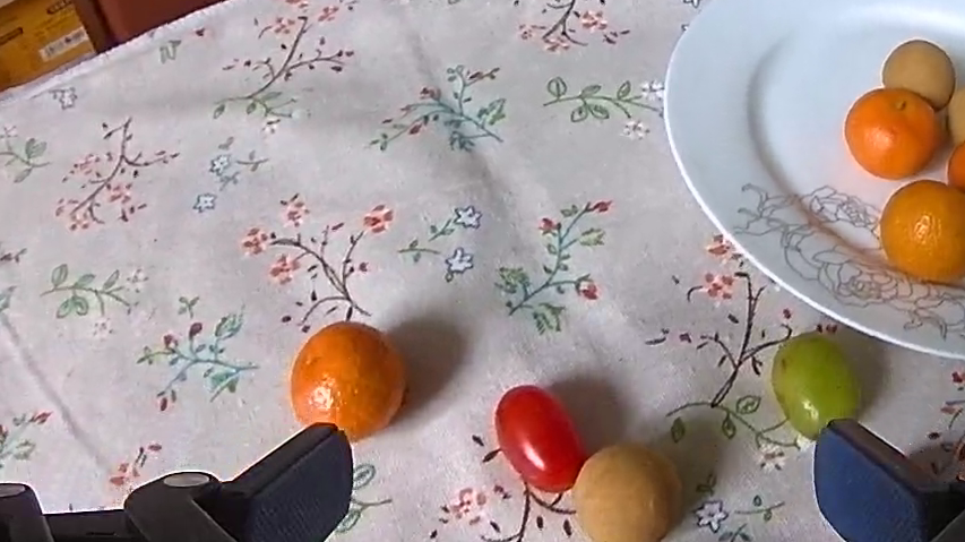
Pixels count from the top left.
Question: I'm curious, is the red tomato at x=536, y=437 narrower than 4cm?
[A] No
[B] Yes
Answer: [B]

Question: The orange at x=347, y=376 stays put while the white plate at x=763, y=79 is moved to it. Is that move closer to the camera or farther from the camera?
[A] farther
[B] closer
Answer: [B]

Question: Does moving the white plate at x=763, y=79 to where the red tomato at x=536, y=437 is mean moving it farther from the camera or closer to the camera?
[A] closer
[B] farther
Answer: [A]

Question: In this photo, would you say the orange at x=347, y=376 is down or up from the white plate at x=763, y=79?
[A] down
[B] up
Answer: [A]

Question: Which way must the floral cloth at x=416, y=136 move to reach the white plate at x=763, y=79, left or right?
[A] right
[B] left
Answer: [A]

